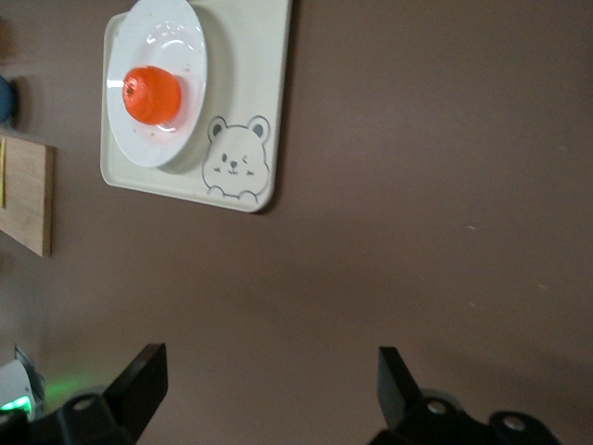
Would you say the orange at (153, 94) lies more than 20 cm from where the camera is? yep
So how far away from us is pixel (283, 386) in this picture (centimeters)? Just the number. 41.7
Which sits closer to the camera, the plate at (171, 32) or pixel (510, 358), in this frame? pixel (510, 358)
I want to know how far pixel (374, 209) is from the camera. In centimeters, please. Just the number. 34.2
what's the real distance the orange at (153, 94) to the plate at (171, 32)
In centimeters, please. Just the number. 10.2
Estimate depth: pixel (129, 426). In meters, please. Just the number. 0.116
